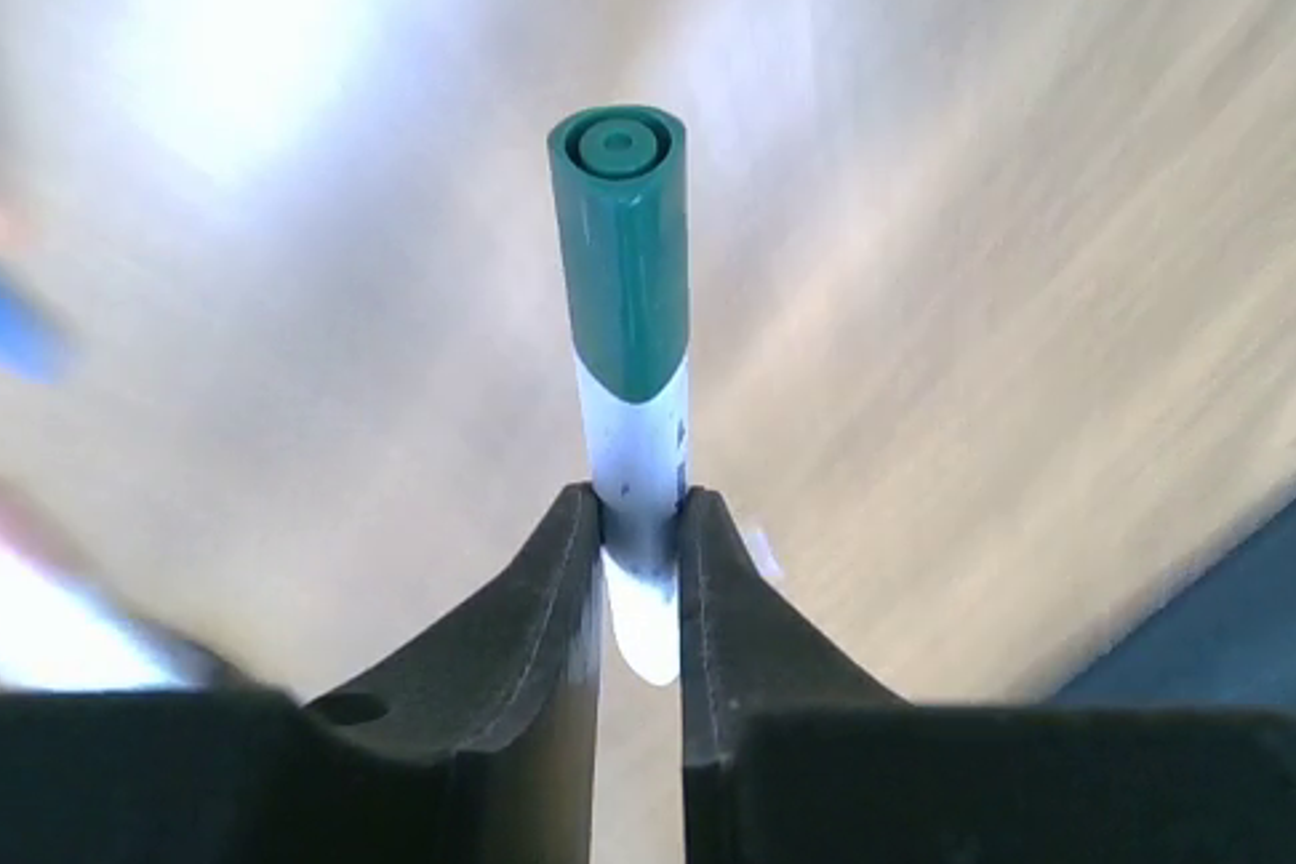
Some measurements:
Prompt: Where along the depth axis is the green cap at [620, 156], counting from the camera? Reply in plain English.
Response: It's about 3.9 inches away.

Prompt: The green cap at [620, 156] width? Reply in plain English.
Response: I'd say 0.5 inches.

